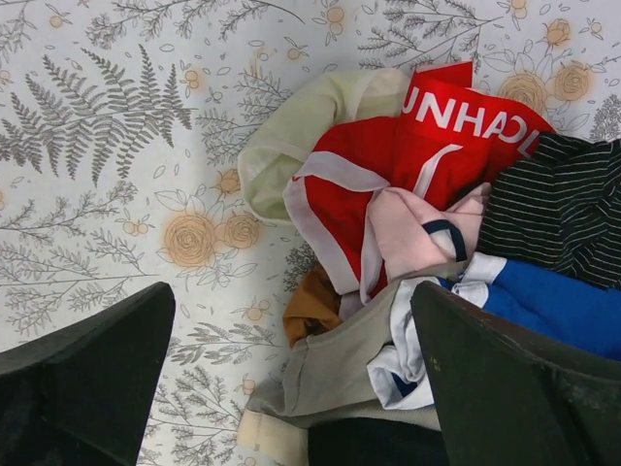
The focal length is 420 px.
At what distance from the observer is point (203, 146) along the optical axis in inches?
12.57

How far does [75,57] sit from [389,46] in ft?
0.775

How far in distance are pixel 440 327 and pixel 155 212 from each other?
0.258 meters

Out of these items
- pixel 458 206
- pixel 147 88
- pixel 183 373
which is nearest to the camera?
pixel 458 206

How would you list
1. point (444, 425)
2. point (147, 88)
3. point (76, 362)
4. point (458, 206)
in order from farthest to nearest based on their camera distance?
point (147, 88)
point (458, 206)
point (444, 425)
point (76, 362)

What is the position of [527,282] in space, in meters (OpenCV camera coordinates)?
(0.135, 0.031, 0.265)

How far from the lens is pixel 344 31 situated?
0.317 meters

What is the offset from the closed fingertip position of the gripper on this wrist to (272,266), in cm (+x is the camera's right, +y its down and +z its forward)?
(-2.4, 0.7, 18.4)

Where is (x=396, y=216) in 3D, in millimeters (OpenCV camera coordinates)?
(58, -11, 290)

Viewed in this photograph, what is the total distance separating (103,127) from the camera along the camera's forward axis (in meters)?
0.313

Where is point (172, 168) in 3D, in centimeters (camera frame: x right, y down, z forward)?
(-10.7, -5.0, 32.0)

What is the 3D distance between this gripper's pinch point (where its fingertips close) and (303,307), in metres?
0.170

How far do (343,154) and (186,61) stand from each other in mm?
138

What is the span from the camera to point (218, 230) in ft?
1.073

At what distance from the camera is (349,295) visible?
1.024 feet

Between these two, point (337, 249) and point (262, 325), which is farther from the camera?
point (262, 325)

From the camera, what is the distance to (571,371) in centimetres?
6.9

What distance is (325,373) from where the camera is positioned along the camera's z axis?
31.3 centimetres

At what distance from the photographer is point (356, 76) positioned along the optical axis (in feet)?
1.004

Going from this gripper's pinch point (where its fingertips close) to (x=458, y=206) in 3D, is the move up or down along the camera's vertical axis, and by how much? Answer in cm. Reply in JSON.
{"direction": "up", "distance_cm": 3.8}

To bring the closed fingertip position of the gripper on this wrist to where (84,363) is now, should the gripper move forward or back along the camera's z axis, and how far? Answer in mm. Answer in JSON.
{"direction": "back", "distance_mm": 64}

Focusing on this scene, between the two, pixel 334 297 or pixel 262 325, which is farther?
pixel 262 325

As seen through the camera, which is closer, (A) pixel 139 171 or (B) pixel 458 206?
(B) pixel 458 206

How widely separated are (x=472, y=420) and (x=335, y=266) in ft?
0.675

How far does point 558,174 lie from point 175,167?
10.26 inches

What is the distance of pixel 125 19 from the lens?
12.04 inches

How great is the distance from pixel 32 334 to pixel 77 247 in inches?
3.23
